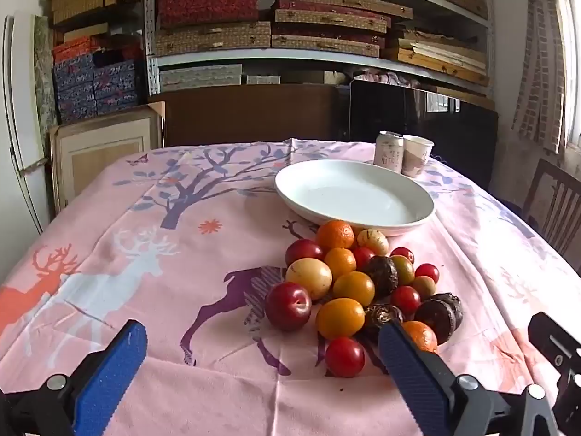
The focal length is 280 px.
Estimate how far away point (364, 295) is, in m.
0.241
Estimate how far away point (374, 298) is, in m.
0.258
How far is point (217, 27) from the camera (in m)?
0.986
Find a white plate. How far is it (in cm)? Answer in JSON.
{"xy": [364, 195], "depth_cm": 46.1}
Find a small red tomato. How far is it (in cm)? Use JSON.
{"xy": [344, 355], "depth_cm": 19.2}
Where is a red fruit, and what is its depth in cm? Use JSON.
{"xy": [300, 249], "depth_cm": 28.5}
